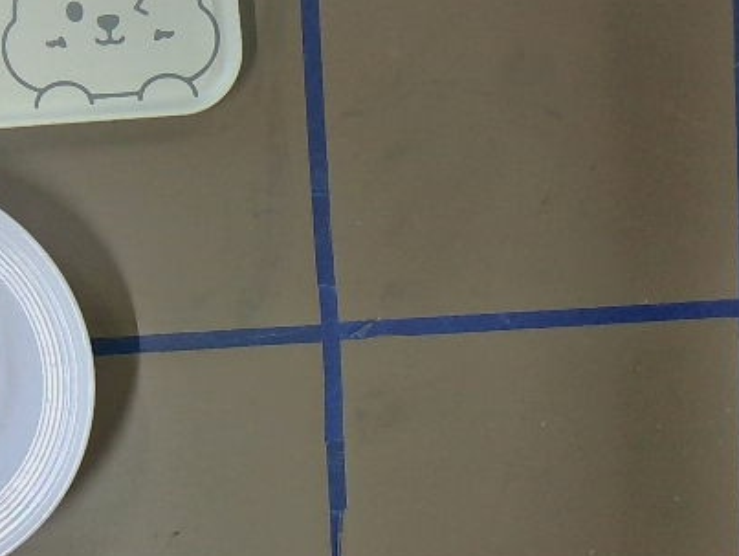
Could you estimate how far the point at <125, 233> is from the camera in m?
Approx. 0.466 m
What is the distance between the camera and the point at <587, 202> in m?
Approx. 0.480 m
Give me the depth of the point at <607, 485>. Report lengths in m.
Approx. 0.494 m
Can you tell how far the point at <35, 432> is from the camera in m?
Approx. 0.453 m
